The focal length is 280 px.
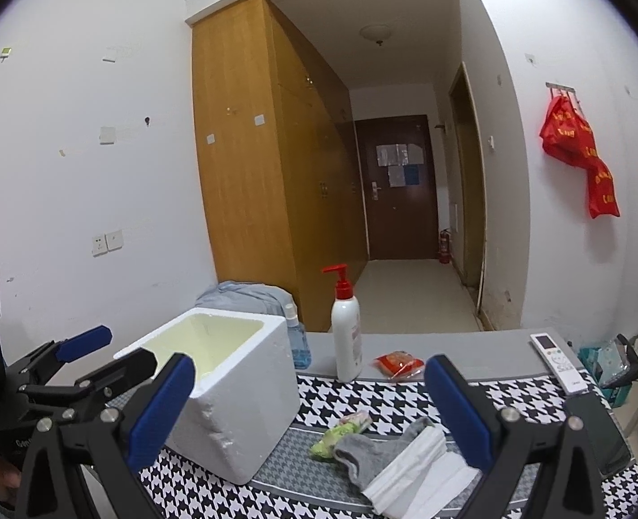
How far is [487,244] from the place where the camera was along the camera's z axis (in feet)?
5.84

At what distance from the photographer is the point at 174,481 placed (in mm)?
233

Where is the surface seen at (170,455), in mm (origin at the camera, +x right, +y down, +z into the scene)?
(-214, 281, 280)

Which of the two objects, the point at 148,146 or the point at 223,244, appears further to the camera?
the point at 223,244

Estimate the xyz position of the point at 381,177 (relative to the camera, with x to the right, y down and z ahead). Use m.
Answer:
(0.876, -1.157, 3.695)

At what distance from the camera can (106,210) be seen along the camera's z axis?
0.99 m

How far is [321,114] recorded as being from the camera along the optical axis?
2172 mm

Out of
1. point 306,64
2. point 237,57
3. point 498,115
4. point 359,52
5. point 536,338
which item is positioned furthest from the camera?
point 359,52

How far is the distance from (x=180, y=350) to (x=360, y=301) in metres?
2.38

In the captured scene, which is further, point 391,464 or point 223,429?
point 391,464

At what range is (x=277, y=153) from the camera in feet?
4.70

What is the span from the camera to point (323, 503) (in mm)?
215

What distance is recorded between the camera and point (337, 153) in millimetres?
2648

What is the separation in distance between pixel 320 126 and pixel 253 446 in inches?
90.81

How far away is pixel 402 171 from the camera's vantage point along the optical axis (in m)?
3.58

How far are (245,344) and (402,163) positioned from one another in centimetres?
377.0

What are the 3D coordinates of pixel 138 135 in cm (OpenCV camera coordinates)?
(-95.2, -68.3, 113.3)

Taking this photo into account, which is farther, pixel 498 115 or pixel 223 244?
pixel 223 244

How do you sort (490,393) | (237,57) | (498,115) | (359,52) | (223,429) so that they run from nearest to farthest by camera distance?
1. (223,429)
2. (490,393)
3. (498,115)
4. (237,57)
5. (359,52)

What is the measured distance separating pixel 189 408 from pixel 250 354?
8.9 centimetres

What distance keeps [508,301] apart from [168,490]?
1.72 m

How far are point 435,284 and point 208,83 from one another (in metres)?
2.80

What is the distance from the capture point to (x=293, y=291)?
1.63 meters
